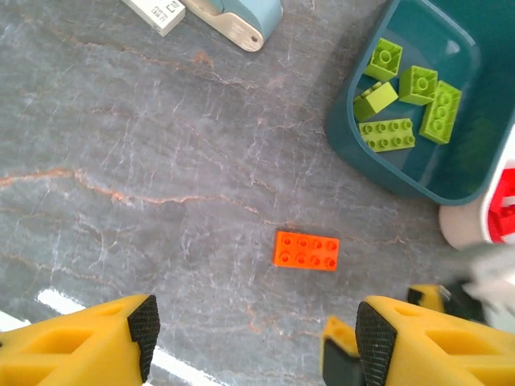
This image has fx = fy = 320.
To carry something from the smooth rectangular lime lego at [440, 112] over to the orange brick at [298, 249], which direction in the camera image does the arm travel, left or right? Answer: Left
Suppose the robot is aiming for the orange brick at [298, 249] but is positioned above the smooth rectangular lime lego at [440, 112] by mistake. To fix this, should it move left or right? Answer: Left
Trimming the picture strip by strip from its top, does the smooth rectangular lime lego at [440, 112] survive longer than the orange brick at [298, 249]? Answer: No
